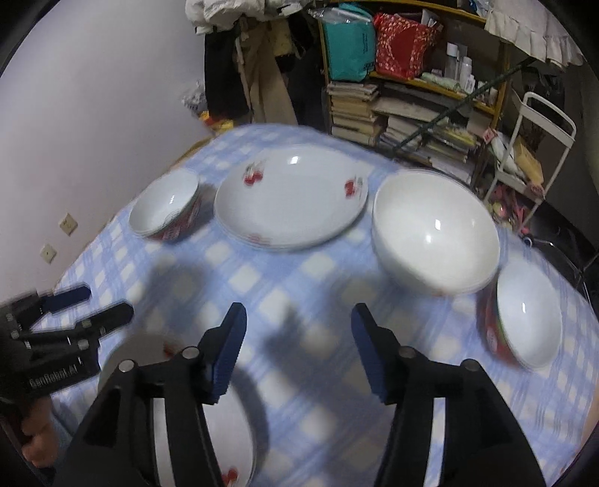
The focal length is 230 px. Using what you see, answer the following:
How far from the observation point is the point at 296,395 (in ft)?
0.551

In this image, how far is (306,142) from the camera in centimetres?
37.5

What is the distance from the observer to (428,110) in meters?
0.672

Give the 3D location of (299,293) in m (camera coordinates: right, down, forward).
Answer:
(0.000, 0.042, 0.215)

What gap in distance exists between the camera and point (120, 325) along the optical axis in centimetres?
12.6

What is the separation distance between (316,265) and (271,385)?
0.405 ft

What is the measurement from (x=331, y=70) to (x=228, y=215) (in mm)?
802

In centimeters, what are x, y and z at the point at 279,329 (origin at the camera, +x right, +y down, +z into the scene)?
(-1.8, 7.3, 19.9)

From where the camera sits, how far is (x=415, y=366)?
0.065 m

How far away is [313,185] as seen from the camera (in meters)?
0.305

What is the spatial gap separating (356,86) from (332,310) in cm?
87.1

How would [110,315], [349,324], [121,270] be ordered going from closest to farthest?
[110,315] → [349,324] → [121,270]

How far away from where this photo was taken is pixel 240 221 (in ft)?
0.919

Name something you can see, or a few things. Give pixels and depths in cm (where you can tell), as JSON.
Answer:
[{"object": "red-sided bowl", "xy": [167, 206], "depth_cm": 30.1}, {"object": "white rack", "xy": [548, 120]}, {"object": "plain bowl", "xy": [436, 229], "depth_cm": 22.4}, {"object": "cherry plate", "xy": [292, 204], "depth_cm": 29.0}]

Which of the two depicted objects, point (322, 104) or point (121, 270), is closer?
point (121, 270)

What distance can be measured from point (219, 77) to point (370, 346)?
1.065 meters

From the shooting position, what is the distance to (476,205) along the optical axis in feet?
0.619
